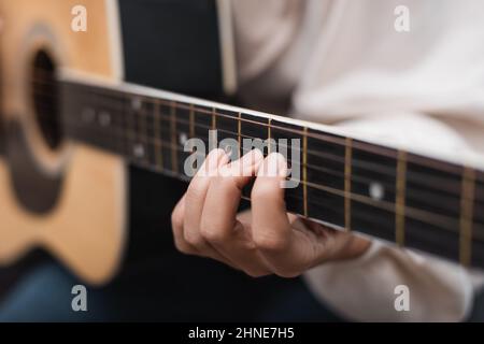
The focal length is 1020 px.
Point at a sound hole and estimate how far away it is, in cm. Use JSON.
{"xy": [46, 99], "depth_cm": 97.8}
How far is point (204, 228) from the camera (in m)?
0.722
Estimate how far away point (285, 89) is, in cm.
96.2
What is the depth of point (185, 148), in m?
0.754
